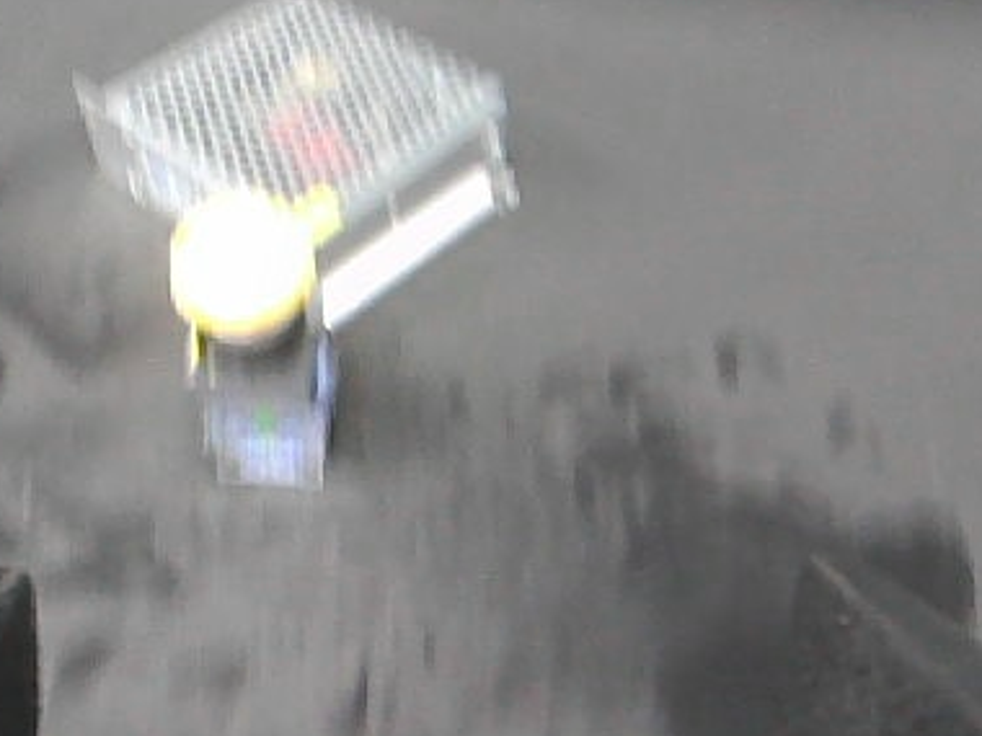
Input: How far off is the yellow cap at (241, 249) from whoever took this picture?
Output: 13.6 inches.
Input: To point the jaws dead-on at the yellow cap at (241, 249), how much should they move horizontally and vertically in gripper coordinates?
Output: Left by 1.7 inches and down by 1.2 inches.
